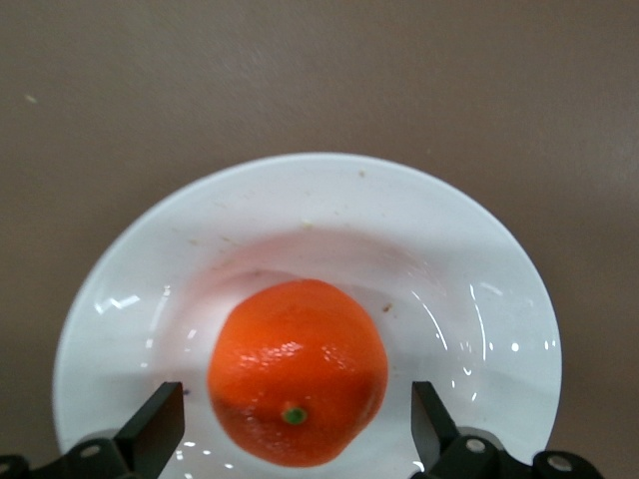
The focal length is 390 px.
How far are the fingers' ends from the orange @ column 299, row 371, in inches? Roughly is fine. Something like 1 in.
